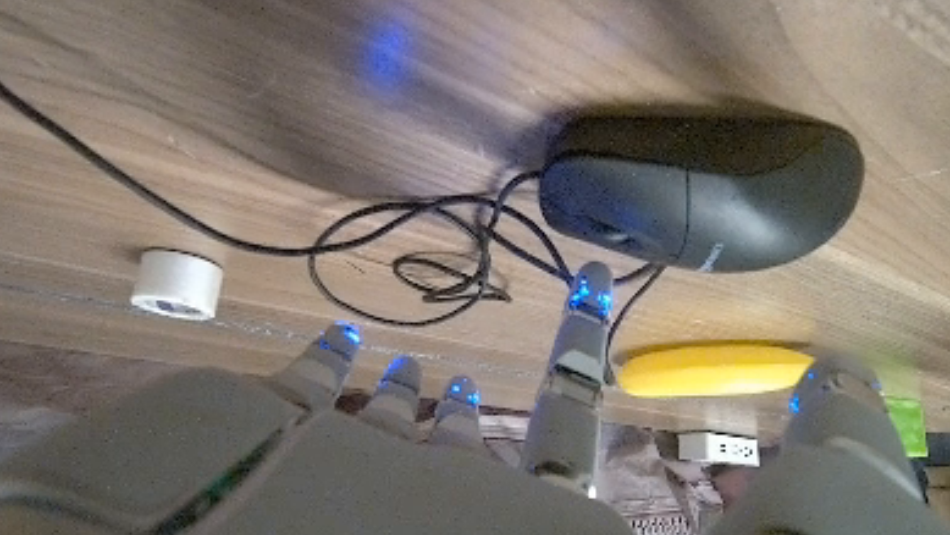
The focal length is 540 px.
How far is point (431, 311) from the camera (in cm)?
37.6
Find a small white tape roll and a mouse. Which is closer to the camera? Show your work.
Small white tape roll: at (181, 277), depth ≈ 29.3 cm
Mouse: at (702, 191), depth ≈ 16.1 cm
Depths: 16.1 < 29.3
Closer: mouse
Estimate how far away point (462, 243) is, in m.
0.263
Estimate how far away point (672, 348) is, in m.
0.429
